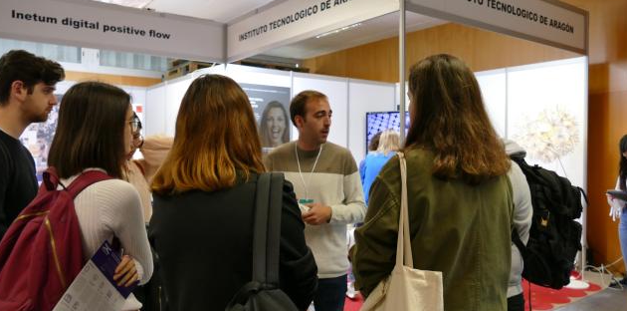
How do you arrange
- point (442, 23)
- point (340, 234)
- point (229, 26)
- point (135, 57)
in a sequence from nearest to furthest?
1. point (340, 234)
2. point (229, 26)
3. point (442, 23)
4. point (135, 57)

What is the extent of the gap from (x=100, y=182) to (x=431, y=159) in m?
0.79

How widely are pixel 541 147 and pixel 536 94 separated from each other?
0.58m

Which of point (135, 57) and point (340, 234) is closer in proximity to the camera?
point (340, 234)

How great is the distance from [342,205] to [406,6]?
1.19 meters

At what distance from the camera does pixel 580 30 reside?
4398mm

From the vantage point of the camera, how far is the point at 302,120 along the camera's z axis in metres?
2.34

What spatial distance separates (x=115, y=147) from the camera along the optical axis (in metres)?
1.28

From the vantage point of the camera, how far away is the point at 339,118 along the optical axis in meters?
6.65

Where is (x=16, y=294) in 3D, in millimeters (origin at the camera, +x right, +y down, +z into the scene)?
(-647, 303, 1088)

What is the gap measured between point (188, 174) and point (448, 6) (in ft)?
7.65

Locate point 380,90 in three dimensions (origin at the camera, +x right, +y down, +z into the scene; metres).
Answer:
(0.97, -0.94, 7.12)

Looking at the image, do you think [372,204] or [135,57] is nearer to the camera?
[372,204]

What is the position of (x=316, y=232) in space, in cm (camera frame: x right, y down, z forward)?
(2, 34, 218)

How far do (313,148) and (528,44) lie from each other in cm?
474

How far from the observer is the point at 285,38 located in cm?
350

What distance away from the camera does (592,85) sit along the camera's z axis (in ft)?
17.9

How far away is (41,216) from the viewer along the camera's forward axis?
3.80 feet

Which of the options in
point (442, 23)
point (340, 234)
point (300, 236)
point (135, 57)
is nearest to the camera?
point (300, 236)

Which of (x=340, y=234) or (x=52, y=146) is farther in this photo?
(x=340, y=234)

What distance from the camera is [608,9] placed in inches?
208

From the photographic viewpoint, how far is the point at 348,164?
2307mm

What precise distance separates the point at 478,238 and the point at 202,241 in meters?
0.65
